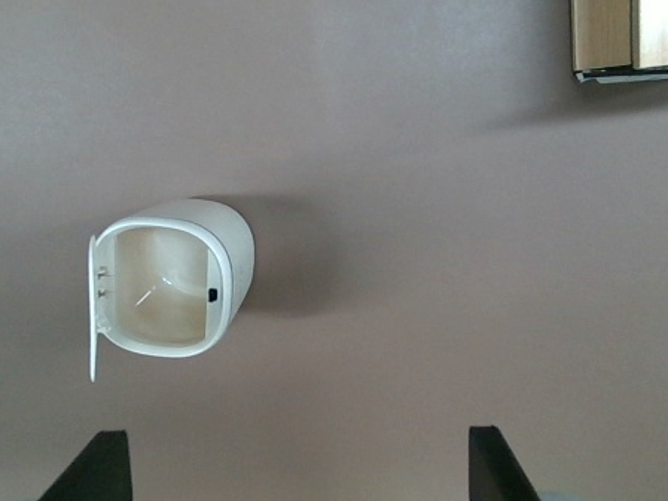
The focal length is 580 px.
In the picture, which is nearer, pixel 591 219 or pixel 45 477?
pixel 591 219

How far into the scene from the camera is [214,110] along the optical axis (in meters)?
0.605

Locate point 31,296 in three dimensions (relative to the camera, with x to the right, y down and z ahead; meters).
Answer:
(-0.360, 0.055, 0.687)

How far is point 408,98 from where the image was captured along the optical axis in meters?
0.584

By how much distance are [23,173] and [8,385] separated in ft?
0.898

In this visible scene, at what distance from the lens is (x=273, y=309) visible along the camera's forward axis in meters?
0.661

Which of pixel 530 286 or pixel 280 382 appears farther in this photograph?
pixel 280 382

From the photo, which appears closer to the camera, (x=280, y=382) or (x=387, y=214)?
(x=387, y=214)

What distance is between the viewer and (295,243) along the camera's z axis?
63.7cm

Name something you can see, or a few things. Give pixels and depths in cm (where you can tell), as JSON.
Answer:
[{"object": "lid", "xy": [92, 314]}, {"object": "trash can", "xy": [232, 257], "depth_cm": 53.4}]

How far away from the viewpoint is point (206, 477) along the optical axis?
734 millimetres

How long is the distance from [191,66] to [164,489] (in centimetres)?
52.6

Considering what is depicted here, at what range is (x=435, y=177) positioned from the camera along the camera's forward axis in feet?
1.979

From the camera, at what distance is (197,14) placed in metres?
0.581

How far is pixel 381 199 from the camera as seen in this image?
0.615m

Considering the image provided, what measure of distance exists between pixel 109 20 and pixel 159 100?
3.80 inches

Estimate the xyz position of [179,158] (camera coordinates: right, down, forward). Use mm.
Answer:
(-168, -101, 623)

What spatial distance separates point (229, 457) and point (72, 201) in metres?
0.361
